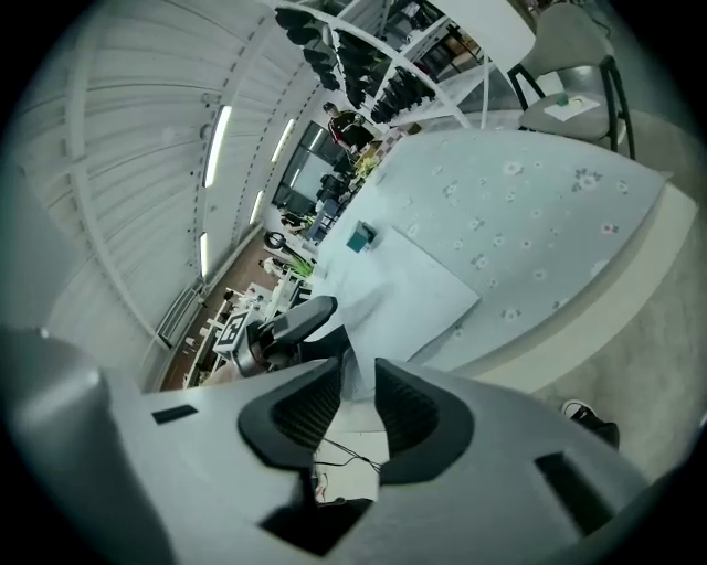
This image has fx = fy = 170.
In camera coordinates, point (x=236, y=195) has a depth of 351 centimeters.
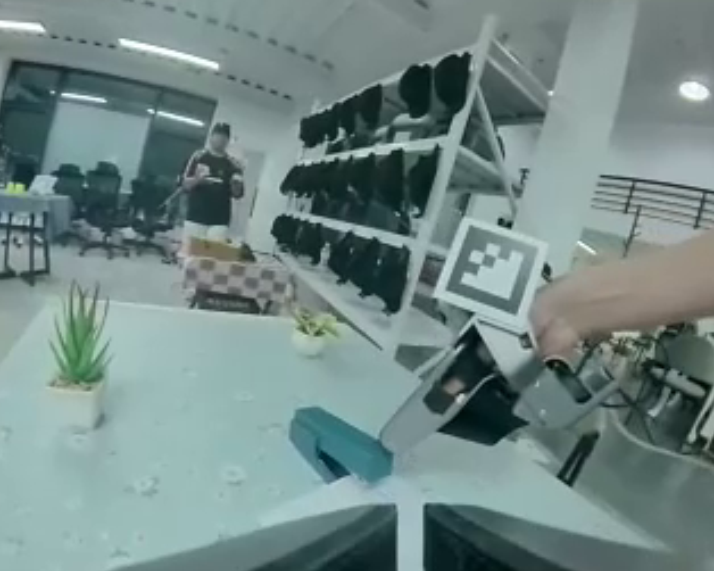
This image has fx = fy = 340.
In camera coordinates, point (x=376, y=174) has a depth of 158 centimeters.
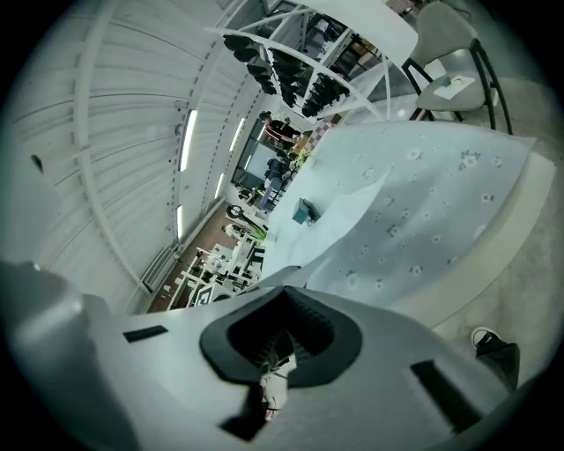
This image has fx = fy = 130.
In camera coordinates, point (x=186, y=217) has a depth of 405 centimeters.
